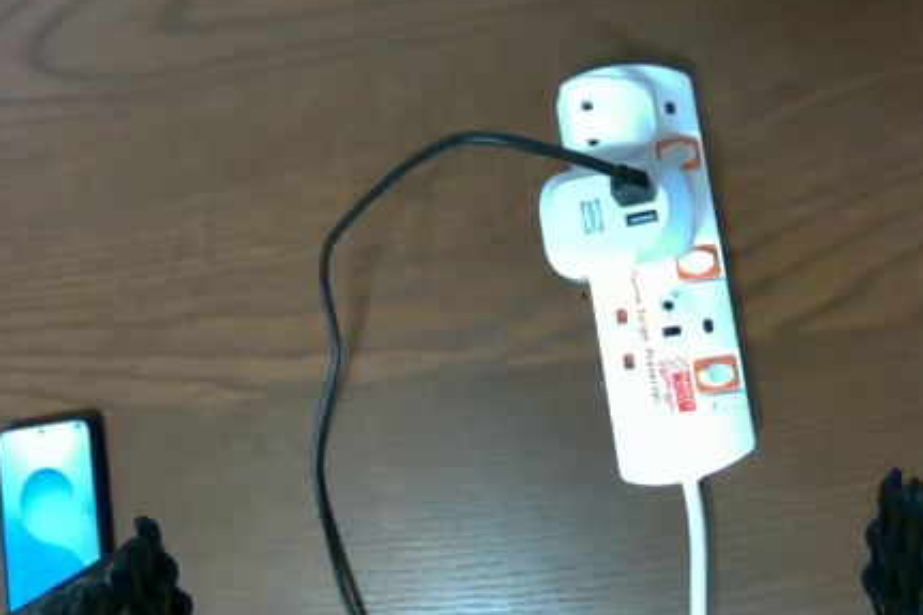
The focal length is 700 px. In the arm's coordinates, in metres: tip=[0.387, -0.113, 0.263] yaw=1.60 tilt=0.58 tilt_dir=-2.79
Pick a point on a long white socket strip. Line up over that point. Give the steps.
Long white socket strip: at (628, 106)
Where the gripper would land: (610, 448)
Offset right in the image: about 0.014 m
Offset up in the image: about 0.167 m
Image right, in the arm's axes = (cos(yaw), sin(yaw)) = (cos(1.60), sin(1.60)) = (-0.029, 1.000)
Image up, in the arm's axes = (-sin(yaw), cos(yaw)) = (-1.000, -0.029)
Move = offset right * image right + offset up * image up = 0.014 * (-0.029, 1.000) + 0.167 * (-1.000, -0.029) = (-0.167, 0.009) m
Target = tip + move = (0.387, -0.113) + (-0.167, 0.009) = (0.220, -0.104) m
Length of the move = sqrt((-0.167)^2 + 0.009^2) = 0.167 m
Lined up to begin with (within 0.02 m)? 0.167 >= 0.02, so no
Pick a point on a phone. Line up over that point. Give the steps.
Phone: at (52, 453)
Where the gripper would land: (610, 448)
Offset right in the image: about -0.340 m
Offset up in the image: about -0.009 m
Image right, in the arm's axes = (cos(yaw), sin(yaw)) = (cos(1.60), sin(1.60)) = (-0.029, 1.000)
Image up, in the arm's axes = (-sin(yaw), cos(yaw)) = (-1.000, -0.029)
Move = offset right * image right + offset up * image up = -0.340 * (-0.029, 1.000) + (-0.009) * (-1.000, -0.029) = (0.019, -0.340) m
Target = tip + move = (0.387, -0.113) + (0.019, -0.340) = (0.406, -0.453) m
Length of the move = sqrt(0.019^2 + (-0.340)^2) = 0.341 m
Lined up to begin with (within 0.02 m)? 0.341 >= 0.02, so no
